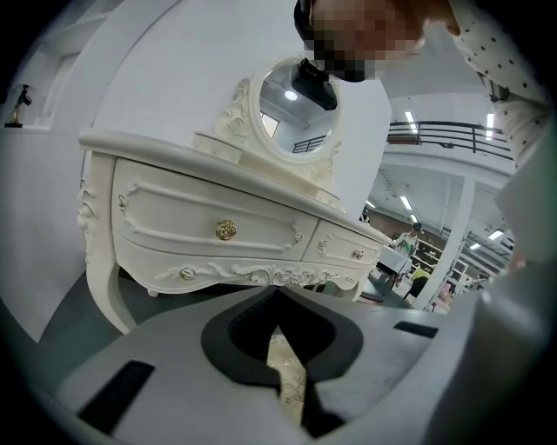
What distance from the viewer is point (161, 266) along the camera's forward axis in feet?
0.551

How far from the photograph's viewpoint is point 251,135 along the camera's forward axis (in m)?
0.497

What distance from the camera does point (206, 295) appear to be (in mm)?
720

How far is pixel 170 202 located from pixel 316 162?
0.696 meters

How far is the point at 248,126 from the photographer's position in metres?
0.479

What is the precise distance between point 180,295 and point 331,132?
1.305 m

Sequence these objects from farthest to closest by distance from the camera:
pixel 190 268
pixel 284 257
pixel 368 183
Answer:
pixel 368 183 > pixel 284 257 > pixel 190 268

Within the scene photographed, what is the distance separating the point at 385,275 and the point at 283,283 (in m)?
2.701

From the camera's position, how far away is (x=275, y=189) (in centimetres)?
20.0

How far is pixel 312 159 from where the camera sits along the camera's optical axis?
2.126 ft

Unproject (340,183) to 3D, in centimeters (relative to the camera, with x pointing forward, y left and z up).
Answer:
(79.2, -41.2, 25.1)

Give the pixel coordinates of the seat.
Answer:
[291,375]

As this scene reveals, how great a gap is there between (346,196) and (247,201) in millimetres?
865

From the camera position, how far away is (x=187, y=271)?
187 mm

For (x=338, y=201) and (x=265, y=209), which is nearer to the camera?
(x=265, y=209)

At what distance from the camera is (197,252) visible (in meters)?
0.193

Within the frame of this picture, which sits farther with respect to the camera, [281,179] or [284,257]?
[281,179]

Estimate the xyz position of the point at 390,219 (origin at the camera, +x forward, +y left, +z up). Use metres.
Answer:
(4.390, -4.570, 0.114)
